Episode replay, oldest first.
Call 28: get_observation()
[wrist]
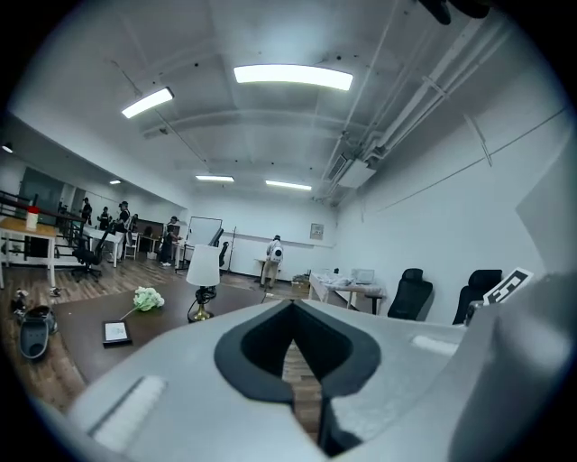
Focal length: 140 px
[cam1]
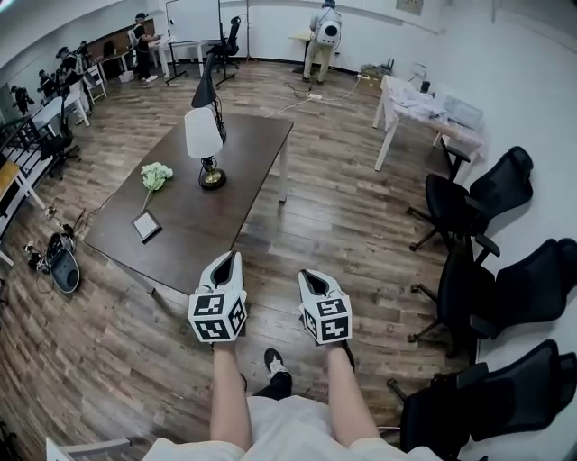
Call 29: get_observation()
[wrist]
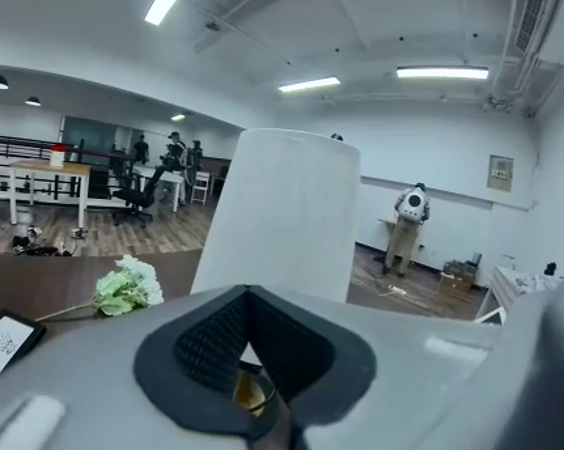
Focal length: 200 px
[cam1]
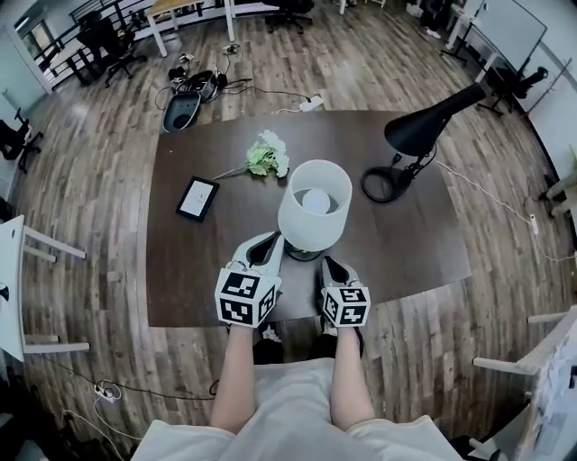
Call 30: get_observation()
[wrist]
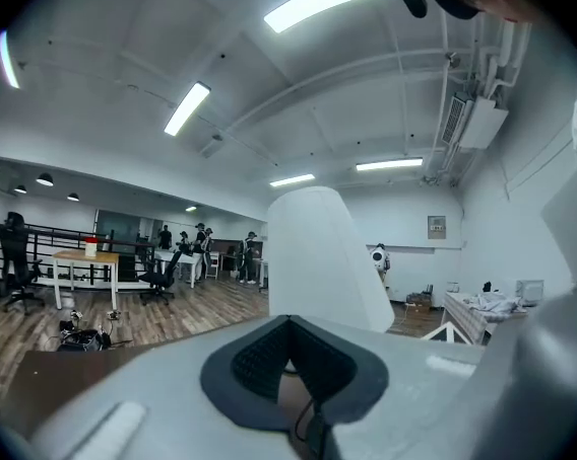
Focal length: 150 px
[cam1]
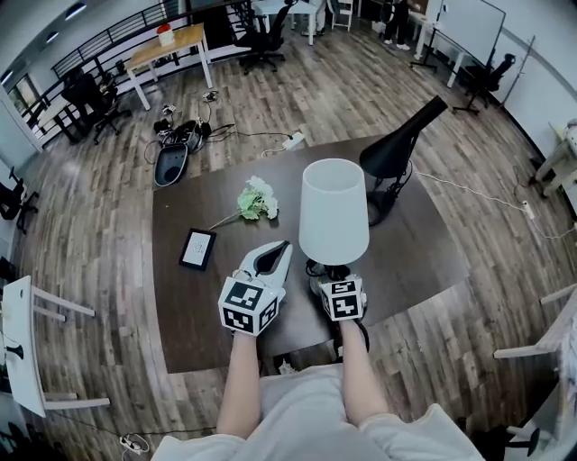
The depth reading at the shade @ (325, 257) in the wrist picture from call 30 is 15 cm.
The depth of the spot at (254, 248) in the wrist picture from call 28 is 429 cm.
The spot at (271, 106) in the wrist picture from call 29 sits 435 cm from the camera.
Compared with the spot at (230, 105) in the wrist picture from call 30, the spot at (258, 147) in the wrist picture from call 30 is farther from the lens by 103 cm.
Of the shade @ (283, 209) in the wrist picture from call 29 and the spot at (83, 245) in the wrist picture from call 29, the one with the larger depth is the spot at (83, 245) in the wrist picture from call 29.
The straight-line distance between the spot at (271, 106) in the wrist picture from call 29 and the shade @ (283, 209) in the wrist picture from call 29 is 512 cm.
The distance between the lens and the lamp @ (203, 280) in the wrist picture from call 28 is 51 cm.
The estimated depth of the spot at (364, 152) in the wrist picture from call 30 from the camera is 274 cm.
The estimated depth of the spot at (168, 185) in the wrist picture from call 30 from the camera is 274 cm.
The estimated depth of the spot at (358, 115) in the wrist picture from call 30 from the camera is 201 cm.
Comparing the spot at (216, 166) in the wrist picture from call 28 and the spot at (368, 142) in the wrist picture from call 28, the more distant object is the spot at (216, 166) in the wrist picture from call 28.
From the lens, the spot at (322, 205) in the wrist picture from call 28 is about 453 cm away.
